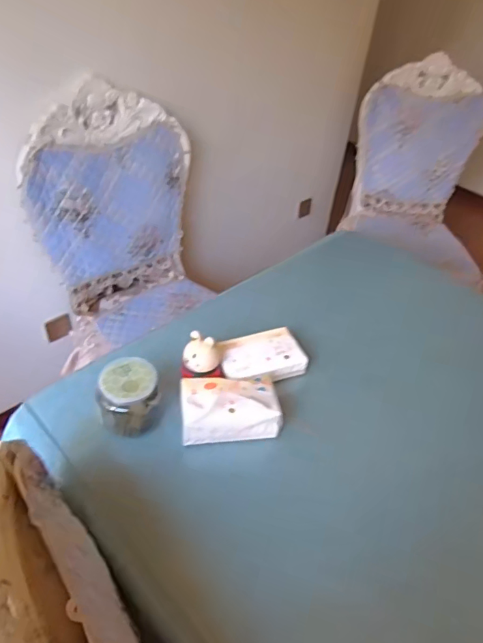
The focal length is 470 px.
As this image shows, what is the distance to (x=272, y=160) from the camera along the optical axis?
1.961 meters

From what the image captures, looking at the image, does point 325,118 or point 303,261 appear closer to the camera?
point 303,261

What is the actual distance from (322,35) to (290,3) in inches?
8.47

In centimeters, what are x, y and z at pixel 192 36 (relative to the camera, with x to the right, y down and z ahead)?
(-14.9, -87.2, 143.1)

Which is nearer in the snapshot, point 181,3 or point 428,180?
point 181,3

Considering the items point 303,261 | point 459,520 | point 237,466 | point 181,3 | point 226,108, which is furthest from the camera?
point 226,108

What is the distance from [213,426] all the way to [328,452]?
26.5 centimetres

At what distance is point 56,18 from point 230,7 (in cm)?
57.8

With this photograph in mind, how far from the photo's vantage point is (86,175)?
4.143ft

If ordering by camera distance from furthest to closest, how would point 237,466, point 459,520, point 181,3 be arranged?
point 181,3 → point 237,466 → point 459,520

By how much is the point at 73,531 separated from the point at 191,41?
1.420 meters

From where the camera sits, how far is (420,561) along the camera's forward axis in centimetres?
76.5

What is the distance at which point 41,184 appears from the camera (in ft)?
3.939

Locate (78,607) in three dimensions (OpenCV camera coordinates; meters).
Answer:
(-0.160, 0.282, 0.461)

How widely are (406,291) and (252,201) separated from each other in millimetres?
1237

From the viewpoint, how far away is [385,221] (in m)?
1.995

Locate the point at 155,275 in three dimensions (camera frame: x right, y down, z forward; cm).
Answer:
(-29.1, -15.6, 159.2)

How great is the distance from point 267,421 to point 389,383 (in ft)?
0.896

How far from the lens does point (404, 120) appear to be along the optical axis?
6.244 feet

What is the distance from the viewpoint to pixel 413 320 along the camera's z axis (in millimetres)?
887

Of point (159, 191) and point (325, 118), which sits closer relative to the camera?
point (159, 191)

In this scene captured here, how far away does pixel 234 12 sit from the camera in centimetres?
147.1

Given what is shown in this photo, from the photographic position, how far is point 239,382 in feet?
2.591
